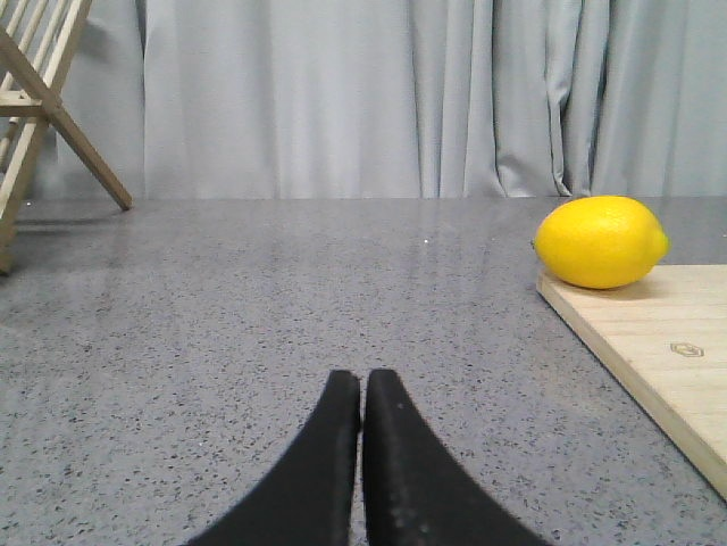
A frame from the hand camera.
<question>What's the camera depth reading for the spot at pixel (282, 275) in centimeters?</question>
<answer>49.7</answer>
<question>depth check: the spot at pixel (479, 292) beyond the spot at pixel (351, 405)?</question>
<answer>yes</answer>
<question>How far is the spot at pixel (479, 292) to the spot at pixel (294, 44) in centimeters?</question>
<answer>46.5</answer>
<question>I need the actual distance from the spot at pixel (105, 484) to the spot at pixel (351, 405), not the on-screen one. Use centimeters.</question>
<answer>20.6</answer>
